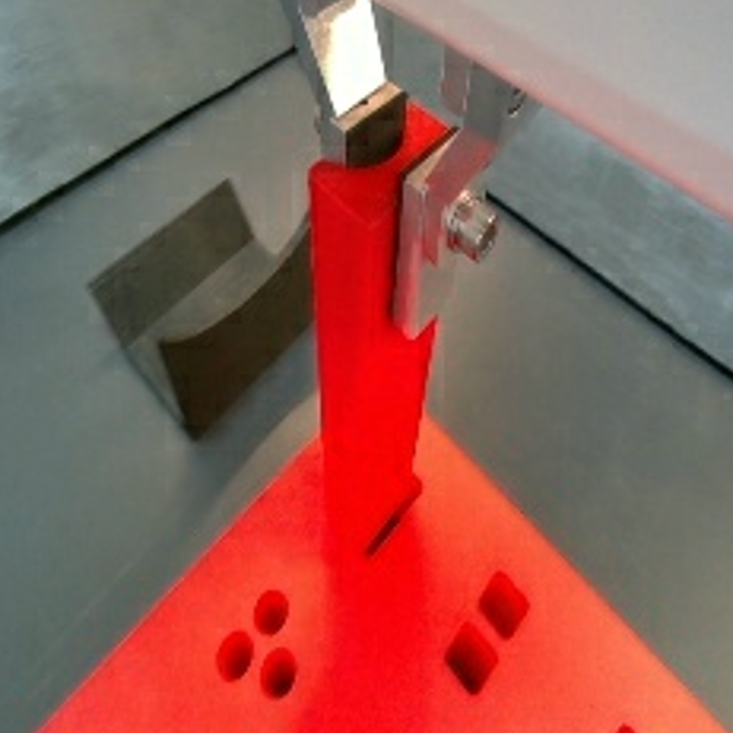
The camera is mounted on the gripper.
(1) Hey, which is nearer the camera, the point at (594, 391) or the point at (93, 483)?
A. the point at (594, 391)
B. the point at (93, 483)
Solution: B
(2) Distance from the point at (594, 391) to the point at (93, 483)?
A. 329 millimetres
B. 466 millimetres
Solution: A
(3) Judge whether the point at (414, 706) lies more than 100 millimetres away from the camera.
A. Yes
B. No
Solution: A
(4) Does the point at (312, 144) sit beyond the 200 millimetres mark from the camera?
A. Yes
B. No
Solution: A
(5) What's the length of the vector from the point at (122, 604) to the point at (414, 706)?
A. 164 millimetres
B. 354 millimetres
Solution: A
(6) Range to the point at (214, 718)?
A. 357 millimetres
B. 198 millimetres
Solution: B
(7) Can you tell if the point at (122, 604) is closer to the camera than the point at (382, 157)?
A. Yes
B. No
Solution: B
